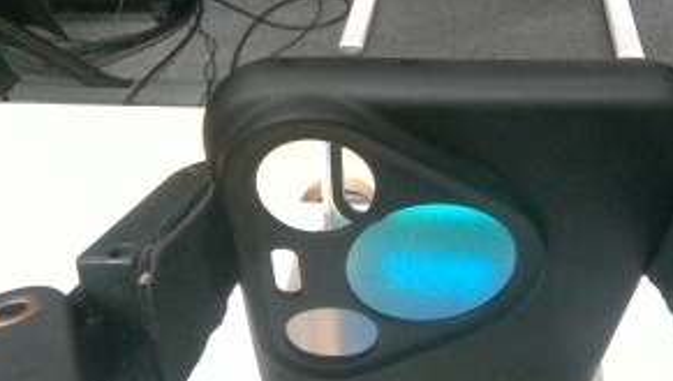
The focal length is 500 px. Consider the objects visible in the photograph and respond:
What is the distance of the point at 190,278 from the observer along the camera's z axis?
7.9 centimetres

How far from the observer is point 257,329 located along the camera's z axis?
9.7 cm

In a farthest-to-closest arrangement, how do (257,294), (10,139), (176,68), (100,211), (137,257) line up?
(176,68)
(10,139)
(100,211)
(257,294)
(137,257)

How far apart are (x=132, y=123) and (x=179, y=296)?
1.134ft

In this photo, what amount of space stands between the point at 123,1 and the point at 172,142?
52.07 inches

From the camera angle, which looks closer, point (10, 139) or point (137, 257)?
point (137, 257)

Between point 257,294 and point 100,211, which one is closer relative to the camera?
point 257,294

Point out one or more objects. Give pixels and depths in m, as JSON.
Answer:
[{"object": "black phone case", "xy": [456, 264], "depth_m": 0.084}]

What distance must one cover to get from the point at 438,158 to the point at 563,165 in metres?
0.02

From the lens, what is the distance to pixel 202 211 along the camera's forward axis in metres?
0.08

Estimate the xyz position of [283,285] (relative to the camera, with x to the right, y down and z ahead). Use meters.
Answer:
(-0.009, 0.016, 0.091)

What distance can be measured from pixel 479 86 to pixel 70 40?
1610 millimetres

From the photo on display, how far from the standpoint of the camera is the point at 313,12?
152.4cm

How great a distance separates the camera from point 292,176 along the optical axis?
0.32 m

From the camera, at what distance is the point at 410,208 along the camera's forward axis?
0.08 meters

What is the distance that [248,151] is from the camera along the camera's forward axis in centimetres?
7.6

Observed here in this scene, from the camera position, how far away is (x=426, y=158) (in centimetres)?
7.3

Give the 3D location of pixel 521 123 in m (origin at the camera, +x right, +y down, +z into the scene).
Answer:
(0.027, -0.010, 0.070)
